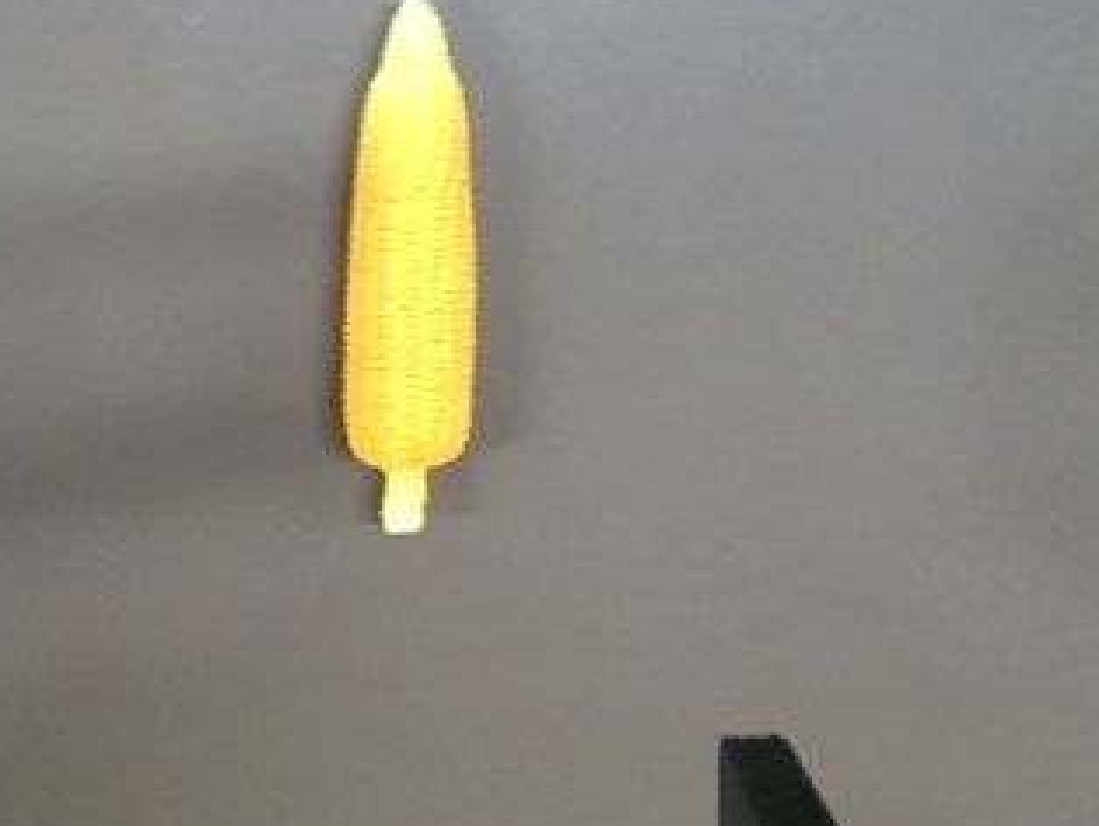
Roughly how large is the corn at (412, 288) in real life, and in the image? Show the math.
Real size ≈ 21.2 cm
Endpoints: (401, 534), (425, 2)
Size in pixels = √((425 − 401)² + (534 − 2)²) = 533 px
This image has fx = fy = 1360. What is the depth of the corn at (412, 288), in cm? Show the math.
Distance = focal length × real size / size in pixels = 1360 × 21.2 / 533 = 54.1 cm
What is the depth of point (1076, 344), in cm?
55.7
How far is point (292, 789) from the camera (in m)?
0.593
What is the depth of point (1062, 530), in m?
0.572
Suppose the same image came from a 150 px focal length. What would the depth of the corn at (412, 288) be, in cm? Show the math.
Distance = focal length × real size / size in pixels = 150 × 21.2 / 533 = 6.0 cm
